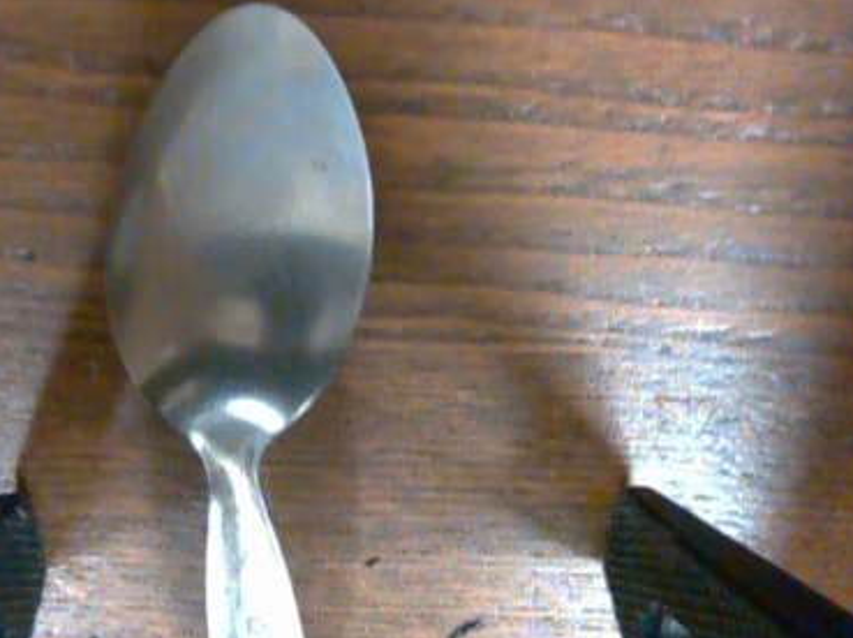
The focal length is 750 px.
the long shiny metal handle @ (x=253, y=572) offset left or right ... Left by 0.8 cm
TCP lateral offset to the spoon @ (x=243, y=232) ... Left by 0.8 cm
